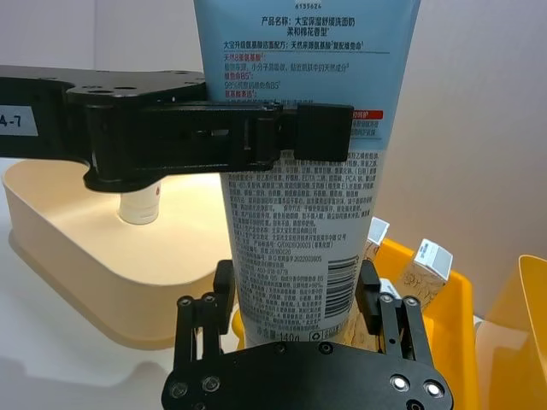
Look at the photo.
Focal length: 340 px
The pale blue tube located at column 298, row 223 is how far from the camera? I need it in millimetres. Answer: 120 mm
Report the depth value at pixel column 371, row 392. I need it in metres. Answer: 0.105 m
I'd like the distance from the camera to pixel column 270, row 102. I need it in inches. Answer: 4.3 in
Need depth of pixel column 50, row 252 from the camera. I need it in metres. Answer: 0.297 m
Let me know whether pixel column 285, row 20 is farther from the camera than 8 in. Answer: no
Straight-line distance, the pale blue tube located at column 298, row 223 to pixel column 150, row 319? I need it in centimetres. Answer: 20.1 cm
